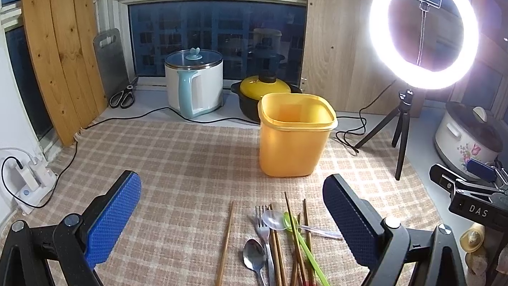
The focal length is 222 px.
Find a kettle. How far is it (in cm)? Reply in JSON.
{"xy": [195, 86], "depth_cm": 56.7}
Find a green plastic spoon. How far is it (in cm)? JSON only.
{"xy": [313, 265], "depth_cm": 25.8}
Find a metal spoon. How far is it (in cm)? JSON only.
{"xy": [255, 255], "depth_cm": 28.2}
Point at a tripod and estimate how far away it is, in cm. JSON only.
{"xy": [405, 129], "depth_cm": 38.8}
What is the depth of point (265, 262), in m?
0.275
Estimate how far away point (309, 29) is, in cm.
58.2
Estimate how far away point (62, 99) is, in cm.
44.9
